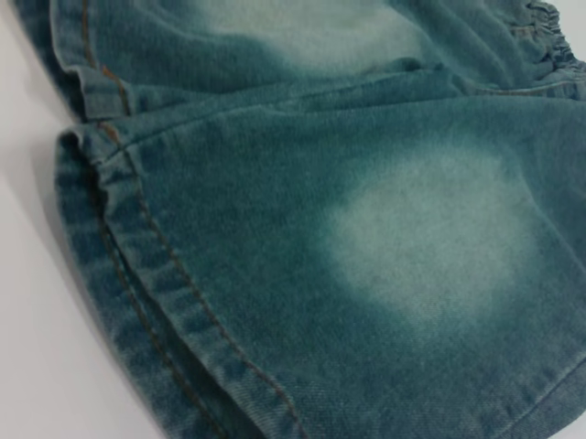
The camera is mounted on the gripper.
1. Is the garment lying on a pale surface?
Yes, it is lying on a pale, whitish surface.
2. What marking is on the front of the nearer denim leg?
A pale, faded round patch
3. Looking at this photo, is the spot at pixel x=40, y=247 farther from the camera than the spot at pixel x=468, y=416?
no
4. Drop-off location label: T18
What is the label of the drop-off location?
The drop-off location is labelled T18.
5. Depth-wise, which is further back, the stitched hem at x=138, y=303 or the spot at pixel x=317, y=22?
the spot at pixel x=317, y=22
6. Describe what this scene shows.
A pair of blue-green denim shorts lies on a pale, plain surface. The legs have faded patches and stitched hems, and part of a gathered waistband shows at the upper right. The image is slightly blurry.
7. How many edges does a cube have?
A cube has twelve edges.
